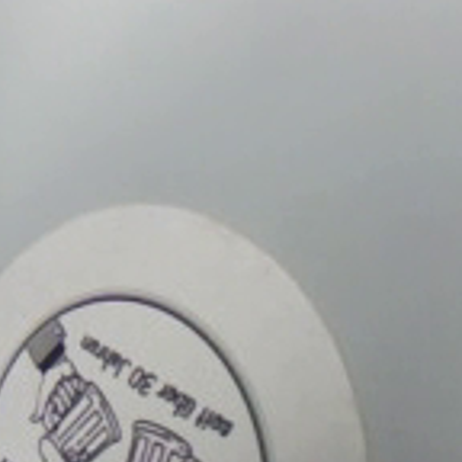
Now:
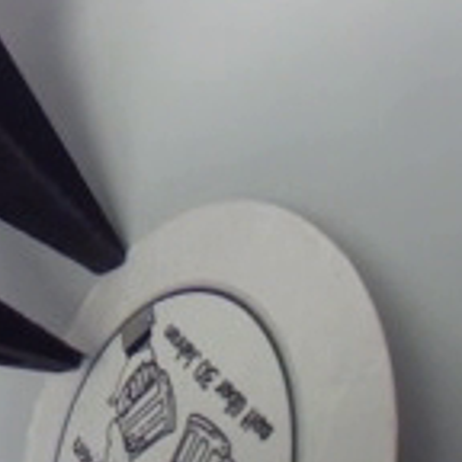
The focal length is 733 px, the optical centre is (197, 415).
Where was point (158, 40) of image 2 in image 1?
[88, 99]
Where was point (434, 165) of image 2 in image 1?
[378, 297]
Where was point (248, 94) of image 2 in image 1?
[181, 181]
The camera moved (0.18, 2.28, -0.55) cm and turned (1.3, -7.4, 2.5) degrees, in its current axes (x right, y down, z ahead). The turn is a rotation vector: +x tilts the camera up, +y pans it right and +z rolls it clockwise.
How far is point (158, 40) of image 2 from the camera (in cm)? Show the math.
Match in image 1: (88, 99)
Lens distortion: too large to triangulate
Depth ≈ 14.7 cm
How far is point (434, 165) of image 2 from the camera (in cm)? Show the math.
Match in image 1: (378, 297)
Lens distortion: too large to triangulate
Depth ≈ 10.5 cm
